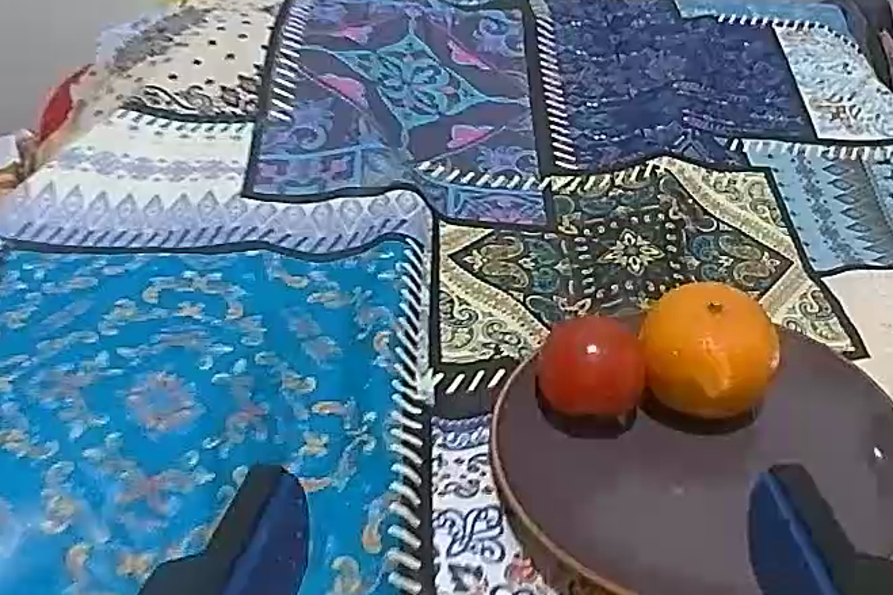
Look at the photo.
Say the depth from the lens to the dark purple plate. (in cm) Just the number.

33.6

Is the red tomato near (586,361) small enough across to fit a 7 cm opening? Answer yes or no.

Yes

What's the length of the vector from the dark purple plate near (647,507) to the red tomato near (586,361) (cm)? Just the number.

6.8

